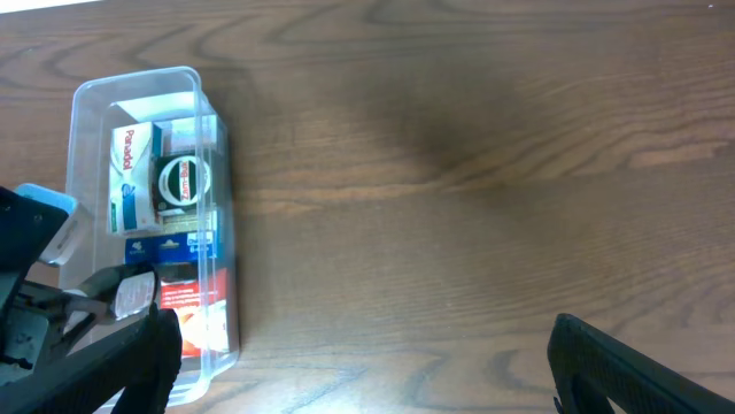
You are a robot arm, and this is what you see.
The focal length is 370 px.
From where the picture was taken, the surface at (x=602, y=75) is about 467 millimetres away.
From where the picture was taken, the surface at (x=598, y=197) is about 427 millimetres away.
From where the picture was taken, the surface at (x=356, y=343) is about 398 millimetres away.
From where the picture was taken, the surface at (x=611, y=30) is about 483 millimetres away.
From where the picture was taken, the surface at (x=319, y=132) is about 464 millimetres away.
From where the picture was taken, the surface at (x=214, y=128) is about 429 millimetres away.
